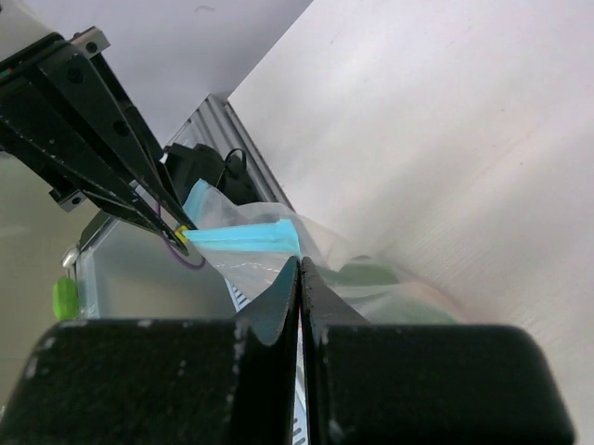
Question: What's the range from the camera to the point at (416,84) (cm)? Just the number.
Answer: 47.3

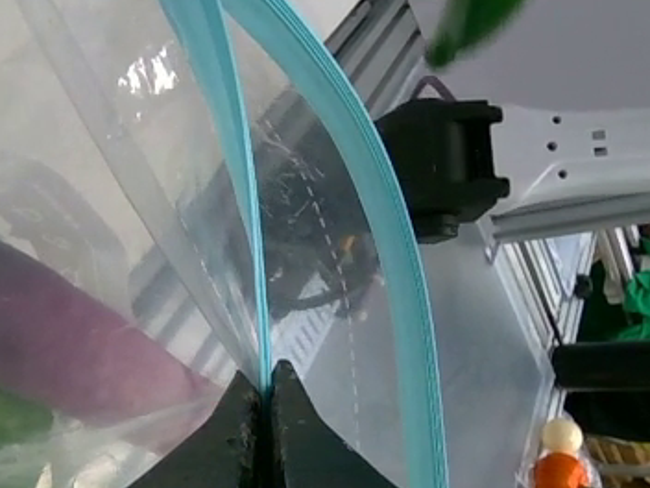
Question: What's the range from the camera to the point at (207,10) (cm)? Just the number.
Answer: 14.2

